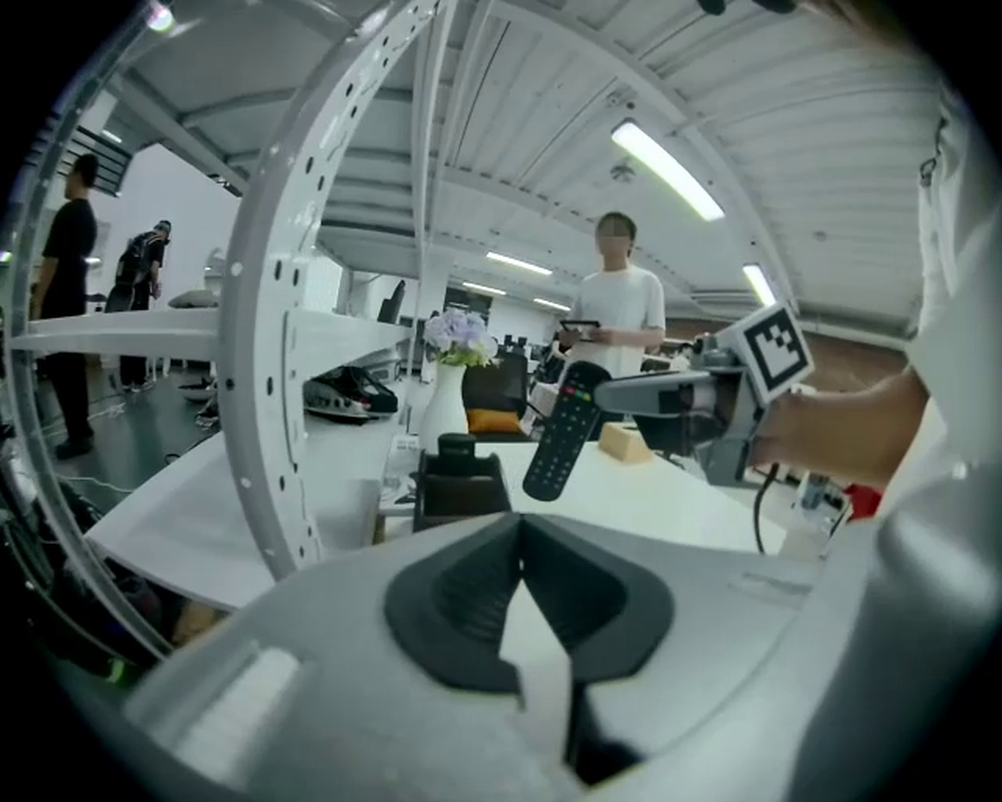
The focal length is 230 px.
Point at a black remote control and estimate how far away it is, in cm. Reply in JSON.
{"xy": [562, 431], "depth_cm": 22.9}
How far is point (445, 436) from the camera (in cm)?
25.4
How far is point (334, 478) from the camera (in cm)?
47.8
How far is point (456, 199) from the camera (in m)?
2.552
